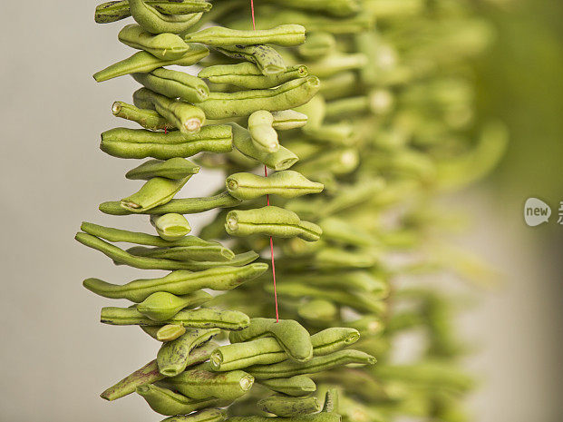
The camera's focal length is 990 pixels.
The surface at (63, 82) further away than the wrinkled bean pod near (178, 281)? (Y/N)

Y.

Report the depth value at the surface at (210, 41). In millimeters, please. Number only.

411

What distance is there between the surface at (57, 88) and the wrinkled bean pod near (178, 281), in millimeters? Number only.

133

the surface at (57, 88) vs the surface at (153, 34), which is further away

surface at (57, 88)

how far is it the surface at (210, 41) to the surface at (153, 34)
In millimeters, please. Number only.

24

